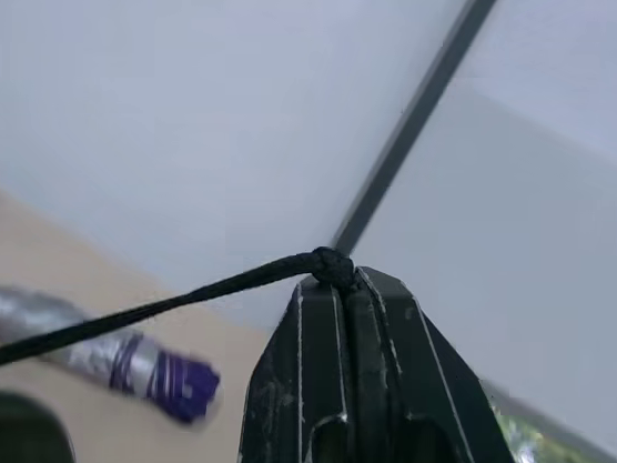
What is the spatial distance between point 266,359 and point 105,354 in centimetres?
32.7

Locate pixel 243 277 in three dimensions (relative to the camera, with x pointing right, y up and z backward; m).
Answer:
(-0.016, -0.011, -0.107)

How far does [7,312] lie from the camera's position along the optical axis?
0.331m

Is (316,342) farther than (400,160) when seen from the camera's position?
No

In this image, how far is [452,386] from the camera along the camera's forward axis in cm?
6.2

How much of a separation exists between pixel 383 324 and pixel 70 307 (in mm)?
365

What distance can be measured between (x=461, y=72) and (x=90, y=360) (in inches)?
24.51

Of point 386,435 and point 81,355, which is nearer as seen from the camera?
point 386,435

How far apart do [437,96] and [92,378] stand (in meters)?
0.614

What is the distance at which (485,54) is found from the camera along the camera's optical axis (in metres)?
0.666

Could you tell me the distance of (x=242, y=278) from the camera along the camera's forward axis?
0.352 ft

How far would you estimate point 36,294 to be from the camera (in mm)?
354

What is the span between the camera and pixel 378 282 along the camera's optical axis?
0.083 meters

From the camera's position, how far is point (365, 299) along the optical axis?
7.7 centimetres

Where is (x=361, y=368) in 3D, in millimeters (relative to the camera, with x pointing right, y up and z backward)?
(8, -20, -65)

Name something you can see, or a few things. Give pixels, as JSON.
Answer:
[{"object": "thin black drawstring cord", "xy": [142, 316]}]

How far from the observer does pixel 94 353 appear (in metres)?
0.344

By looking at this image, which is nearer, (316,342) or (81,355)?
(316,342)
